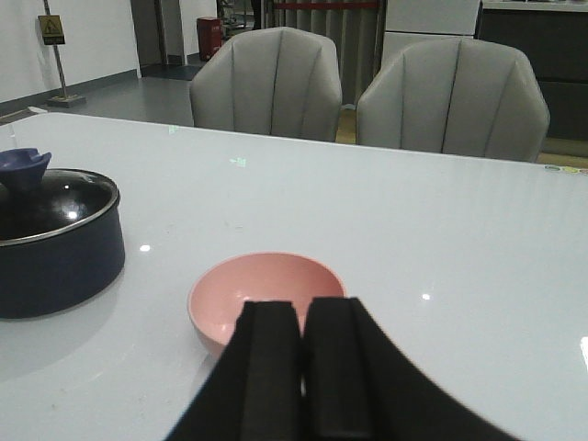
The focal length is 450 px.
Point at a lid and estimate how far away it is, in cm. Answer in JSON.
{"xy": [66, 199], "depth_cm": 46.5}
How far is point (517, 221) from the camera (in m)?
0.64
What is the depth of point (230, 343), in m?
0.09
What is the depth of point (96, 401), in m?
0.36
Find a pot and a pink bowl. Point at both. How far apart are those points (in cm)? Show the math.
Pot: at (62, 247), depth ≈ 42.2 cm
Pink bowl: at (258, 276), depth ≈ 44.0 cm
Gap across the image ≈ 18.3 cm
Depth gap = 44.0 - 42.2 = 1.8 cm
Total distance = √(gap across the image² + depth gap²) = √(18.3² + 1.8²) = 18.4 cm
